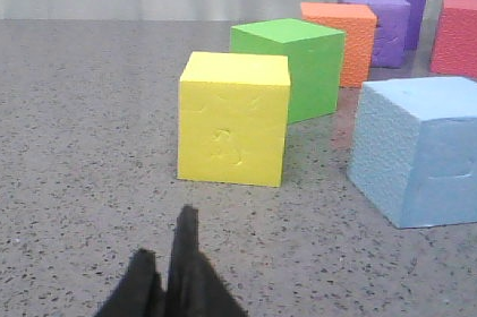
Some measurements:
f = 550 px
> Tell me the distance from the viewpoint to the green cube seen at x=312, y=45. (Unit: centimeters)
about 39.1cm
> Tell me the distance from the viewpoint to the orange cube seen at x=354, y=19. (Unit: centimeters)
about 45.9cm
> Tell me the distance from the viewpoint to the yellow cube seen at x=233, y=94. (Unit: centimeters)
about 30.1cm
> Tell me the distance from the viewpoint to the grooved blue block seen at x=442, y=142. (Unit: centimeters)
about 26.4cm
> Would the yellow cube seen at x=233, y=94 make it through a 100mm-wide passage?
yes
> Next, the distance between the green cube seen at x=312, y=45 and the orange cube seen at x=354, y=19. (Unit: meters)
about 0.093m
